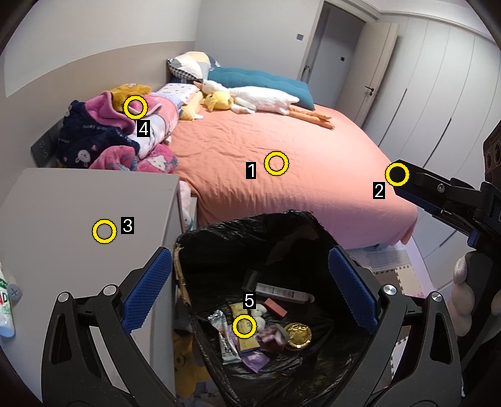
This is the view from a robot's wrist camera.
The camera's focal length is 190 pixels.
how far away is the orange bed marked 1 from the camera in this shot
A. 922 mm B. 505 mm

A

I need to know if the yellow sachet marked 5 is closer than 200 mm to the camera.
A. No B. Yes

A

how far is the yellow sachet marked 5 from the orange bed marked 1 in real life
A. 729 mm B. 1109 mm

A

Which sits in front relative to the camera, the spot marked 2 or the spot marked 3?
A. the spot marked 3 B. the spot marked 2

B

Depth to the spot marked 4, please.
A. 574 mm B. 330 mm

A

